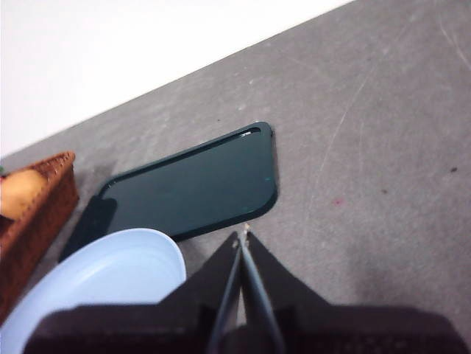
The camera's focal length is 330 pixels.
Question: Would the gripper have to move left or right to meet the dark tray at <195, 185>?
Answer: left

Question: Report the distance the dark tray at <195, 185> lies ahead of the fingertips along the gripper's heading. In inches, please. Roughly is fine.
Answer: 10 inches

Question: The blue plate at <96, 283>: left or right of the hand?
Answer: left

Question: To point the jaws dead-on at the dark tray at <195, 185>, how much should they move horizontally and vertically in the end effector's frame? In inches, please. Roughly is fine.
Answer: left 2 inches, then down 3 inches

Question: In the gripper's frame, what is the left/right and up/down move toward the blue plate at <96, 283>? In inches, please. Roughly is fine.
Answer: left 6 inches, then down 6 inches

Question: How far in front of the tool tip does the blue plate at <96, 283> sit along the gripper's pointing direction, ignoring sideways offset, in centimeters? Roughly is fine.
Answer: 16 centimeters

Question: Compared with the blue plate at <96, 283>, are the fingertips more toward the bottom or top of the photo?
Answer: top

